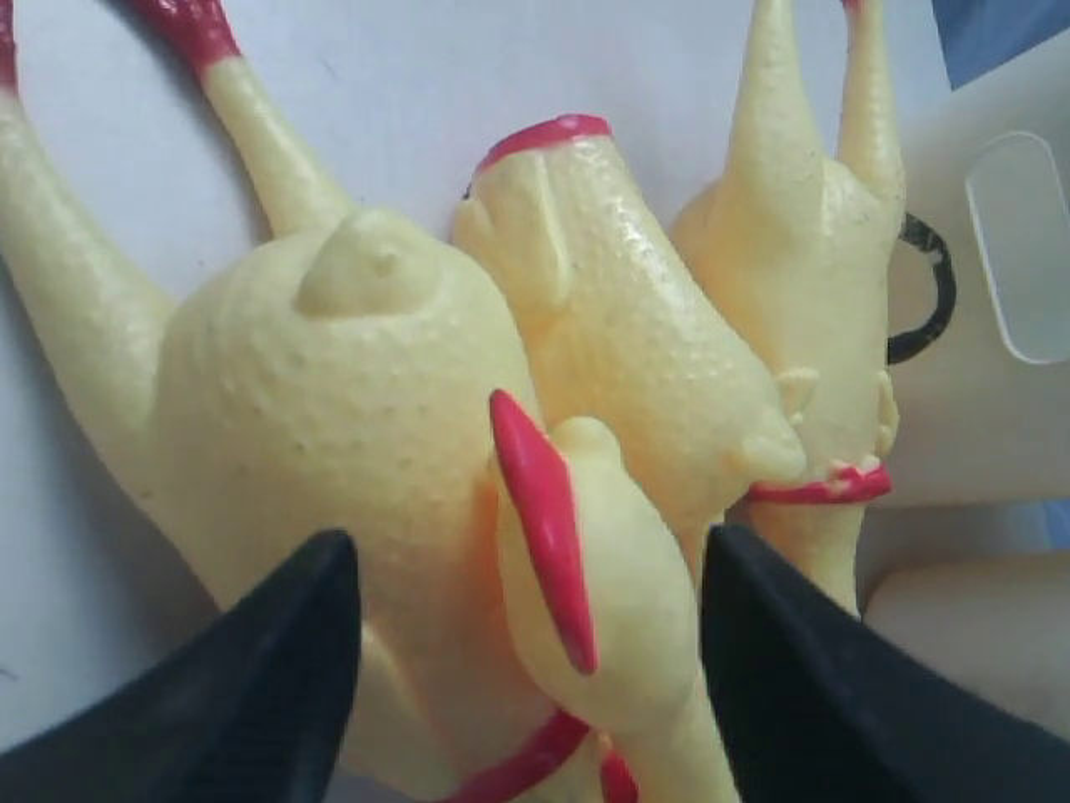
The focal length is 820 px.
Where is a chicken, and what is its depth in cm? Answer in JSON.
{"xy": [629, 350], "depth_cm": 21.6}
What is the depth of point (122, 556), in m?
0.183
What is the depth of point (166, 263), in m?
0.205
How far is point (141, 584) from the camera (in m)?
0.183
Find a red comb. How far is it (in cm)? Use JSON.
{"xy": [532, 467], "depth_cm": 13.4}
